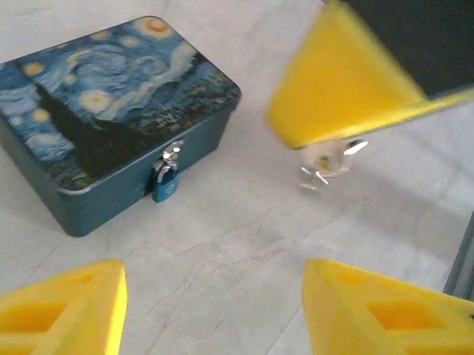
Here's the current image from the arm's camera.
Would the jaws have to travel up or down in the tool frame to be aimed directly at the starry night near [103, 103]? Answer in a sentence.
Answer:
In the gripper's own frame, pointing straight at the starry night near [103, 103] requires the gripper to move down.
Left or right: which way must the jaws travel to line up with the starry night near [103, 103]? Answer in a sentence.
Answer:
With the gripper as reference, the starry night near [103, 103] sits to the left.
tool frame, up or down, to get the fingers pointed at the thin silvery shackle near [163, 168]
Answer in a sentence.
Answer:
In the gripper's frame, the vertical direction toward the thin silvery shackle near [163, 168] is down.
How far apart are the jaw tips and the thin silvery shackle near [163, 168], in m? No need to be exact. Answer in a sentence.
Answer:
Measured at the fingertips, my distance to the thin silvery shackle near [163, 168] is 0.21 m.
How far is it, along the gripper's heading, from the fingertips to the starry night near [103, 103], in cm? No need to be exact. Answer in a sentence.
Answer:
Along where the gripper points, the separation between its tips and the starry night near [103, 103] is 20 cm.
